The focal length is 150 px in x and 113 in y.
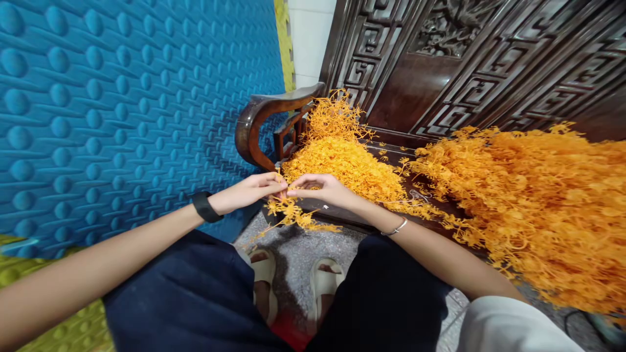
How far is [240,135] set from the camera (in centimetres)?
23.2

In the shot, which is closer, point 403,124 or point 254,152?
point 254,152

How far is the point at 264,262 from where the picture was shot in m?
0.497

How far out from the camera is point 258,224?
65.7 centimetres

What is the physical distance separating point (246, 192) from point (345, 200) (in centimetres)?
14.4

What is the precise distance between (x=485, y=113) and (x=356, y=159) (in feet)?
1.636

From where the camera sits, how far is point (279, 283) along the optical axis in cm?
52.1

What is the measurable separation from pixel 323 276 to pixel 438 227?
15.16 inches

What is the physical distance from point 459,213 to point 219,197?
56.8cm

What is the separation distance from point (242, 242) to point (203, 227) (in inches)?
10.33

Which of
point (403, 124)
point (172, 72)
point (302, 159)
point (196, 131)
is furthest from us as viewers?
point (403, 124)

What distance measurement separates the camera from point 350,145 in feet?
1.468

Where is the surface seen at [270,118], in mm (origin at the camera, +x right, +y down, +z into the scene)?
(-126, -255, 512)

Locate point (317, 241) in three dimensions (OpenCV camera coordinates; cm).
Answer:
(3.9, 35.1, 63.2)

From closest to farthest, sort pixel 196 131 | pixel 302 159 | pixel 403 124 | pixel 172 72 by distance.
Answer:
pixel 172 72 < pixel 196 131 < pixel 302 159 < pixel 403 124

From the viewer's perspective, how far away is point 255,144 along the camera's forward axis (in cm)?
25.7

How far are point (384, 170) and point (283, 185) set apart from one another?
0.299 meters

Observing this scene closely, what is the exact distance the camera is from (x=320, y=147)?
43.4cm

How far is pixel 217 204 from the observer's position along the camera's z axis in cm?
19.5

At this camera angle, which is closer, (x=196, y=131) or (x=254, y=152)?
(x=254, y=152)

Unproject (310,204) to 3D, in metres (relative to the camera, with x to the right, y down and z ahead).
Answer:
(0.006, 0.093, 0.389)

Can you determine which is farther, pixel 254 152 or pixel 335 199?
pixel 254 152

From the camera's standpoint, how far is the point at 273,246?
1.984ft
